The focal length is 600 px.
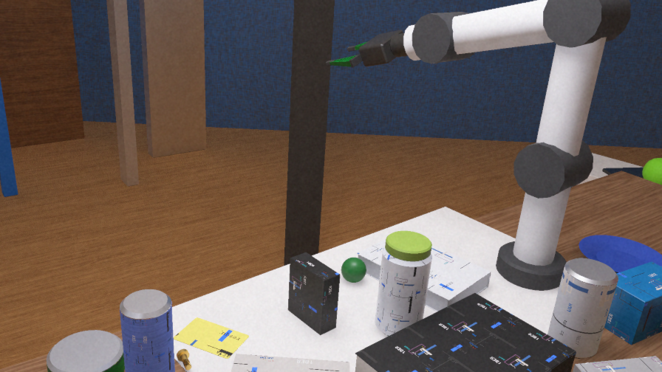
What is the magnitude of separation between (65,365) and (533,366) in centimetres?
55.1

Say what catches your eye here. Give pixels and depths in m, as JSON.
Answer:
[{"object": "jar", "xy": [403, 280], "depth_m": 0.772}, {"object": "plate", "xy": [618, 252], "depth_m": 1.087}, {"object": "card", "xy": [211, 337], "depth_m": 0.790}, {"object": "bolt", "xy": [184, 358], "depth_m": 0.733}]

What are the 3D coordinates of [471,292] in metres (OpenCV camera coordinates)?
(0.217, 0.164, 0.916)

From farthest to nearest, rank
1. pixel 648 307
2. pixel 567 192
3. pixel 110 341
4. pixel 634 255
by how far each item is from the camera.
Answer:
pixel 634 255
pixel 567 192
pixel 648 307
pixel 110 341

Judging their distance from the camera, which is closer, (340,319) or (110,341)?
(110,341)

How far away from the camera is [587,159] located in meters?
0.907

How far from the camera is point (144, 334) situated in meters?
0.617

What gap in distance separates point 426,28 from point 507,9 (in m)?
0.151

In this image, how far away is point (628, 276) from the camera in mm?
870

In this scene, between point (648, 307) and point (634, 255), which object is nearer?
point (648, 307)

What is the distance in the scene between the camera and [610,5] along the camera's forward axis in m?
0.791

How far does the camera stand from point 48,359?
2.251 ft

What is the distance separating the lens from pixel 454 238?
3.616 ft

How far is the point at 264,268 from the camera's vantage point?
2.589 metres

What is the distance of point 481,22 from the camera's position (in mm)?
948

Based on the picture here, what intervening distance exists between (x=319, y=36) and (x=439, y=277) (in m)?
1.469

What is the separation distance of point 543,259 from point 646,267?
14.6 centimetres

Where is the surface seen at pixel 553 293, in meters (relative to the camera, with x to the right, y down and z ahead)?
(0.354, 0.171, 0.948)
